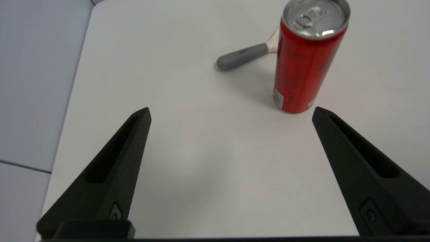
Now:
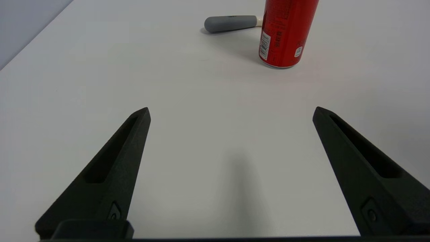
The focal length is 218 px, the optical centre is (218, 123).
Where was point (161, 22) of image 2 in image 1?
[173, 57]
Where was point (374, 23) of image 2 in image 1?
[398, 24]
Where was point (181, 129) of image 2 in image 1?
[213, 197]
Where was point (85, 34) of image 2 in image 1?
[108, 85]
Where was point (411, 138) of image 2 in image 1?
hidden
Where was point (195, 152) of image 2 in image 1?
[228, 220]
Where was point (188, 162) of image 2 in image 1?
[224, 230]
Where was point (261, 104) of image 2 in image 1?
[277, 163]
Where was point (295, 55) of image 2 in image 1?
[308, 105]
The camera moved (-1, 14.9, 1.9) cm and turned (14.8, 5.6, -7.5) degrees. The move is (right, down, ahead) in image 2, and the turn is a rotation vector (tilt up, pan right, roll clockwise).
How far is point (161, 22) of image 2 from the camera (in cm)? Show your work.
In image 1: (173, 57)
Lens distortion: small
Corrected for the turn = (173, 57) rotated by (-14.8, -5.6, 7.5) degrees = (158, 108)
Parallax in y = 108 - 22 = 86 px
Pixels from centre = 108 - 123 = -15 px
Depth = (focal length * move down - pixels from centre * move ahead) / parallax = (218 * 14.9 - (-15) * 1.9) / 86 = (3248.2 - (-28.5)) / 86 = 3276.7 / 86 = 38.1 cm
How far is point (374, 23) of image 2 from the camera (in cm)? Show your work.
In image 1: (398, 24)
Lens distortion: small
Corrected for the turn = (398, 24) rotated by (-14.8, -5.6, 7.5) degrees = (362, 110)
Parallax in y = 110 - 23 = 87 px
Pixels from centre = 110 - 123 = -13 px
Depth = (focal length * move down - pixels from centre * move ahead) / parallax = (218 * 14.9 - (-13) * 1.9) / 87 = (3248.2 - (-24.7)) / 87 = 3272.9 / 87 = 37.6 cm
